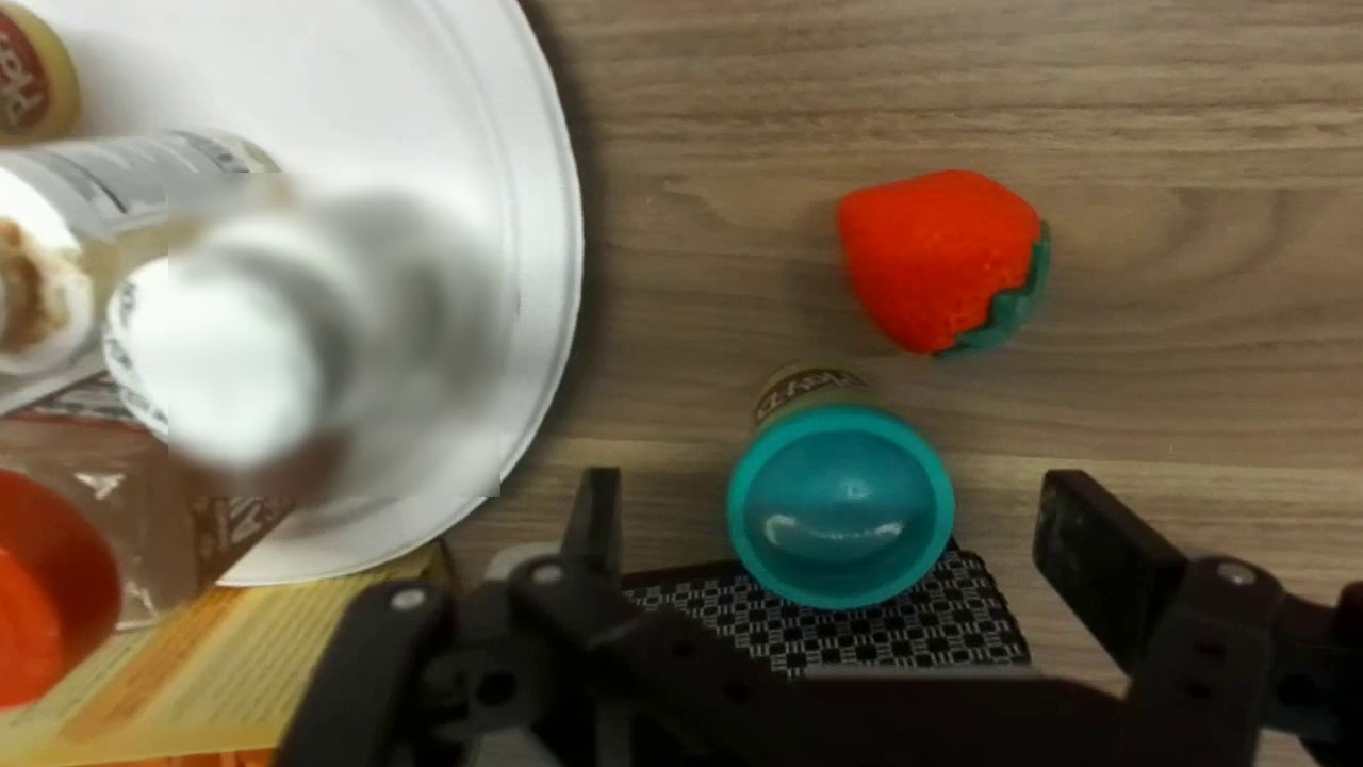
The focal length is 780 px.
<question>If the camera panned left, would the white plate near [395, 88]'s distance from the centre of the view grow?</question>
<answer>no</answer>
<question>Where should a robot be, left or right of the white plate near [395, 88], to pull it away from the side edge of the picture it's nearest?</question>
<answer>right</answer>
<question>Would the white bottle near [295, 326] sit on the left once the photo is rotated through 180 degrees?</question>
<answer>no</answer>
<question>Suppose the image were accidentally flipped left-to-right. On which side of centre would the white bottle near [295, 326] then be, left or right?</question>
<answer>right</answer>
